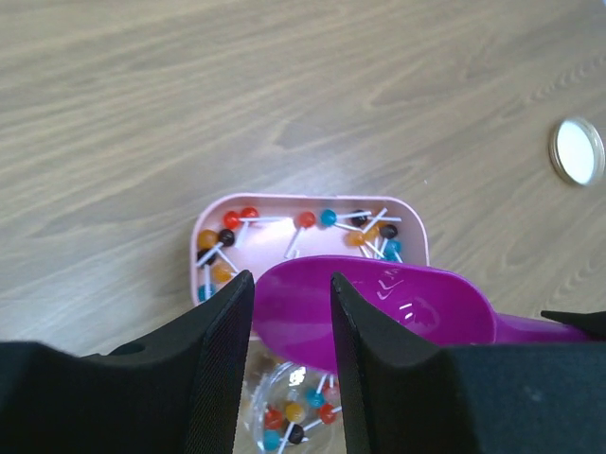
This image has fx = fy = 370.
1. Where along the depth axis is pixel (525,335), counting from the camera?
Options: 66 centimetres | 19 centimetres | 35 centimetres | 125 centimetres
19 centimetres
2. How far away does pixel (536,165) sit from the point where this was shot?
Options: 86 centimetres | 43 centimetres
43 centimetres
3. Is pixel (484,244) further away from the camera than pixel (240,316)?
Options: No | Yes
Yes
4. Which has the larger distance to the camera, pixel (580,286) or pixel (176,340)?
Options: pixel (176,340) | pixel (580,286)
pixel (580,286)
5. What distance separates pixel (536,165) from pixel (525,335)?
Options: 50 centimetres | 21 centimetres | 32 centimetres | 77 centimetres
32 centimetres
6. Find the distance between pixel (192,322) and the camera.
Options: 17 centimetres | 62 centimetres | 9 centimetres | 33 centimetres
9 centimetres
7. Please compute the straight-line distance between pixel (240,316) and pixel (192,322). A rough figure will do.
3 centimetres
